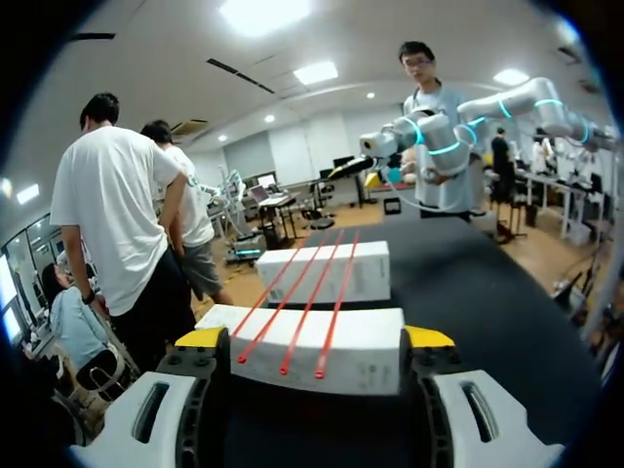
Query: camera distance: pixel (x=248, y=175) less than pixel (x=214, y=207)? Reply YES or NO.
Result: NO.
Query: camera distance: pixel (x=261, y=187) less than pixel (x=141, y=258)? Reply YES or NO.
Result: NO.
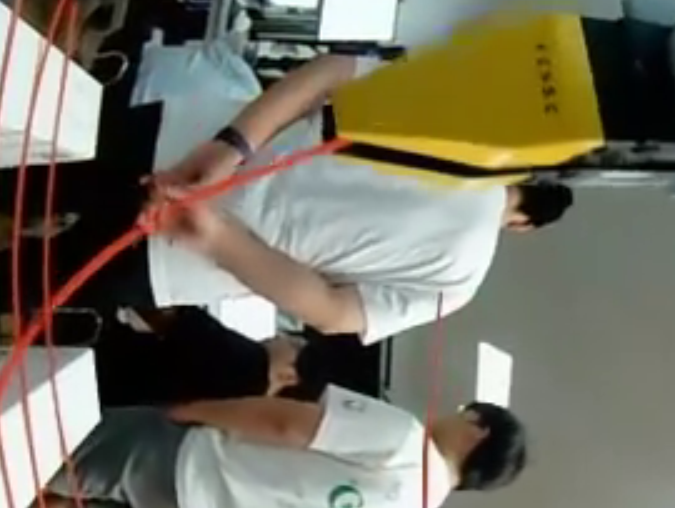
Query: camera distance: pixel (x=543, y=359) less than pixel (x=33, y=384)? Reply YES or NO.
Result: NO.
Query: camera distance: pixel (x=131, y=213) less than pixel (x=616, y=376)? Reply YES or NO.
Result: YES.
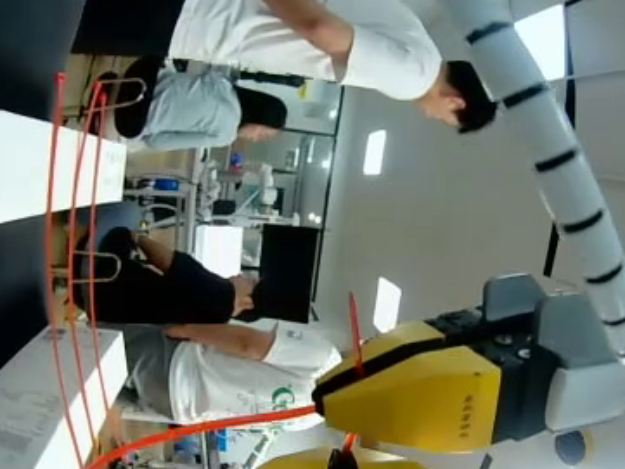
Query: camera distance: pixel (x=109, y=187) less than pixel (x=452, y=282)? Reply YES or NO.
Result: YES.
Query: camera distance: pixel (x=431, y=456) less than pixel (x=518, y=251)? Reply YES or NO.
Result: NO.
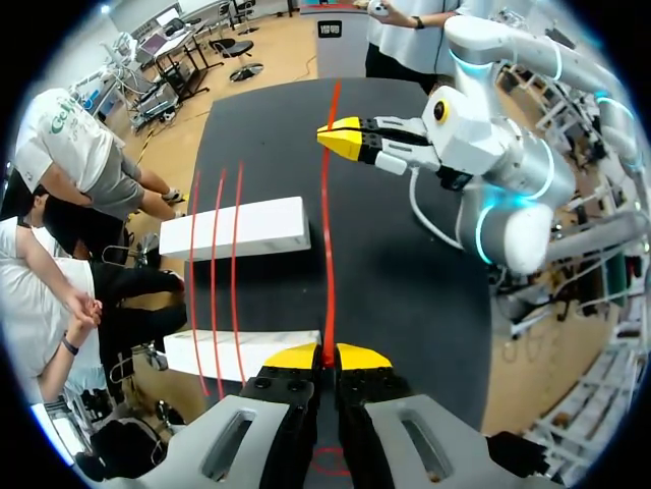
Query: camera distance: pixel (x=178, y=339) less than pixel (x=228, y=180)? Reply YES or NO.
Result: YES.
